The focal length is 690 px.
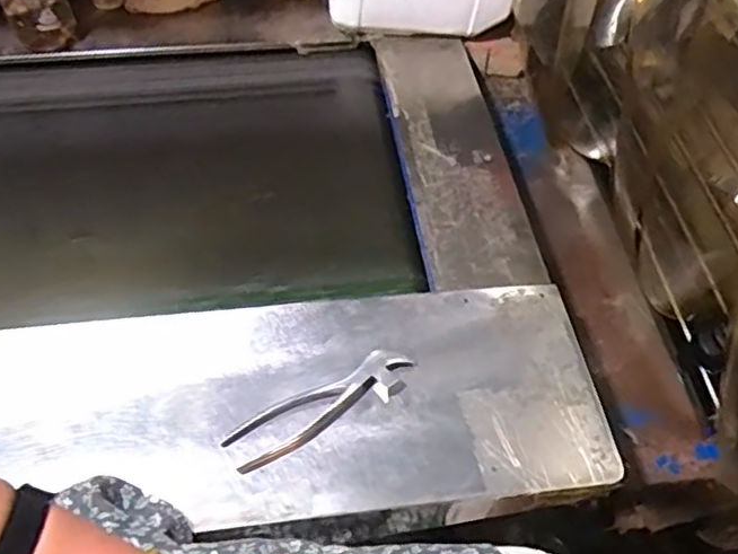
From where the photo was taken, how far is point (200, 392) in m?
0.658

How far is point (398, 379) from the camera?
0.679 meters

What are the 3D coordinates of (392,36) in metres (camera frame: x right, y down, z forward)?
(0.035, -0.362, 1.049)

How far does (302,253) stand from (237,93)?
12.25 inches

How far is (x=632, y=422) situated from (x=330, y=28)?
0.702m

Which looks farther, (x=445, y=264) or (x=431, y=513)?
(x=445, y=264)

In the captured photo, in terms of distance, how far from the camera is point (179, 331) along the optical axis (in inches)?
27.34

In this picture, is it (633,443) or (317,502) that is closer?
(317,502)

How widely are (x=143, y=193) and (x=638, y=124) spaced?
24.59 inches

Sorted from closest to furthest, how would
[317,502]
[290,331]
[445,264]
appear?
[317,502] < [290,331] < [445,264]

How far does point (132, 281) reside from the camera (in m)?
0.793

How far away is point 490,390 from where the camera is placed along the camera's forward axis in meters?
0.677

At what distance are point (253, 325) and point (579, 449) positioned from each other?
335mm

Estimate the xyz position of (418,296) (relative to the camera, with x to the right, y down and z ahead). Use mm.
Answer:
(52, 20, 736)

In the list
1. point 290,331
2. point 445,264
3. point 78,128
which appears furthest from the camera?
point 78,128

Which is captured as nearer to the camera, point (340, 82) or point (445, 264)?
point (445, 264)

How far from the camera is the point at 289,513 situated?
59.5cm

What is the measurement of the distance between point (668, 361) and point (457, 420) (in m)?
0.289

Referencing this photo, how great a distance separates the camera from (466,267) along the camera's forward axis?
0.772 m

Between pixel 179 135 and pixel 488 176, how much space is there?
41.6cm

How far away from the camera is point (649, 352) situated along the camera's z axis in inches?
31.07

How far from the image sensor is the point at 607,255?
0.888 m

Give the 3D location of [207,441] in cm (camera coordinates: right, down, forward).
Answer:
(-14.9, 15.2, 63.8)
